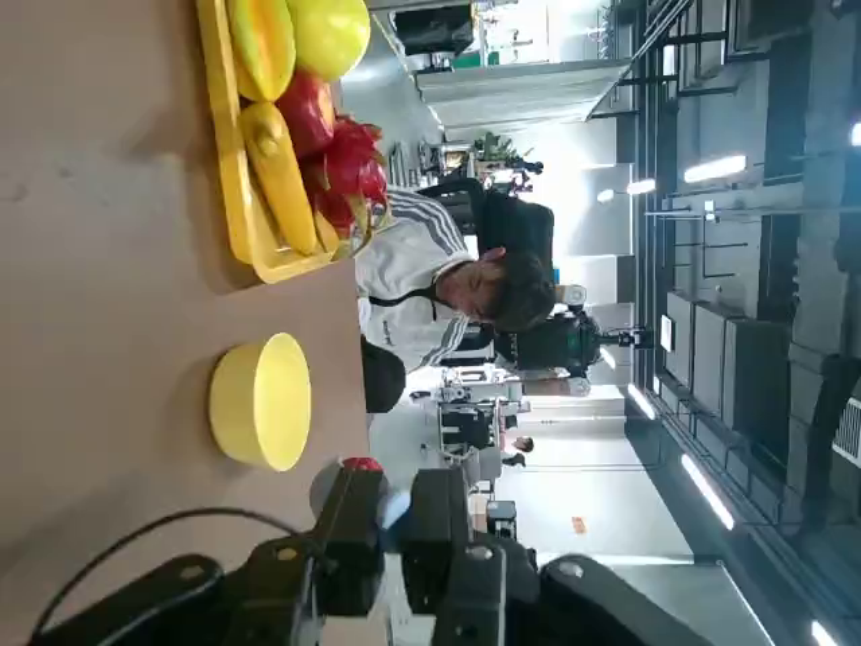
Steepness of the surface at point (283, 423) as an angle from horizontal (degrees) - 66 degrees
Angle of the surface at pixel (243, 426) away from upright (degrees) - 15 degrees
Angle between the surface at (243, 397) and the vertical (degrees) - 15 degrees
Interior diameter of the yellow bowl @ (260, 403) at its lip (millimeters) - 112 mm
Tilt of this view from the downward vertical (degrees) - 82 degrees
